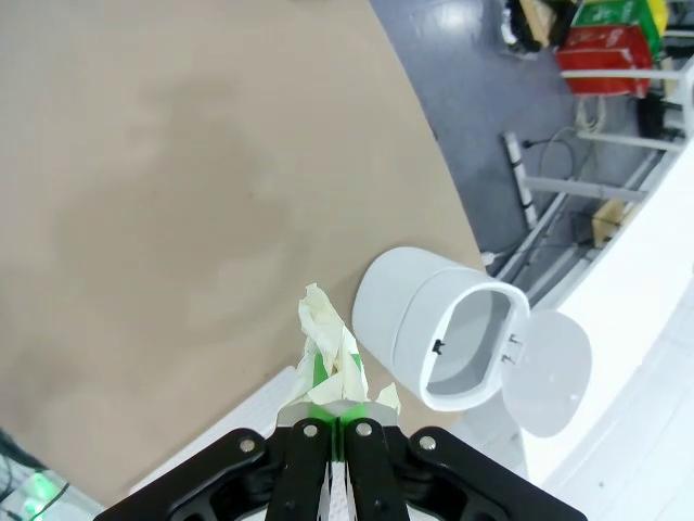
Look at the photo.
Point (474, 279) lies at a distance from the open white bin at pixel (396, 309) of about 78 millimeters.
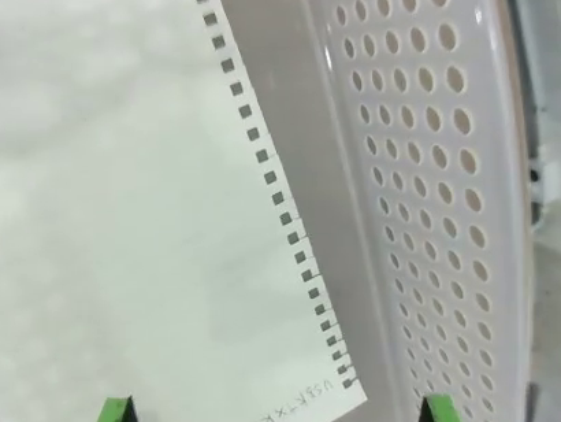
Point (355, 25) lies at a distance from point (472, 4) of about 53 millimeters.
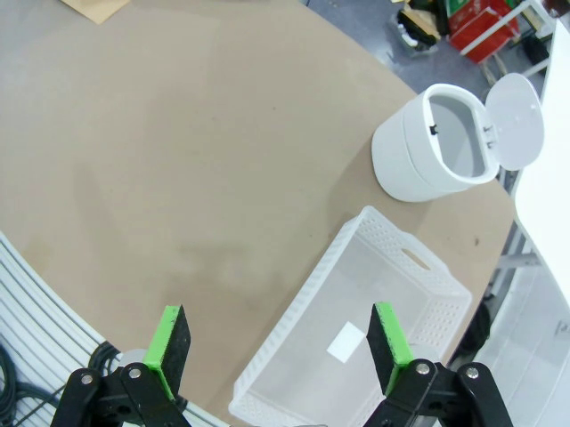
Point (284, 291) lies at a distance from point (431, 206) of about 272 millimeters.
